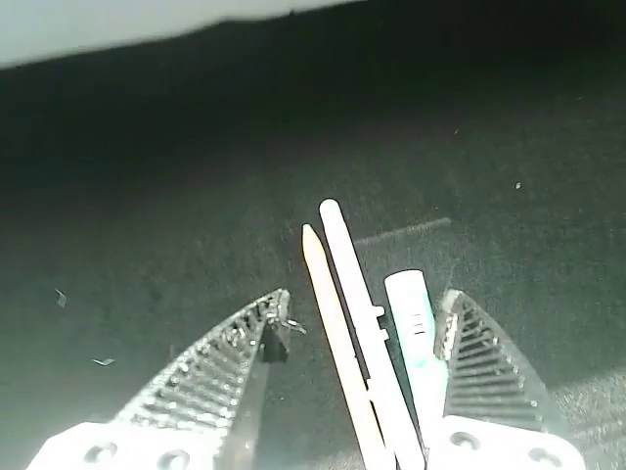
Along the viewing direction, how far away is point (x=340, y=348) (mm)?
214mm.
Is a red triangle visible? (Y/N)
N.
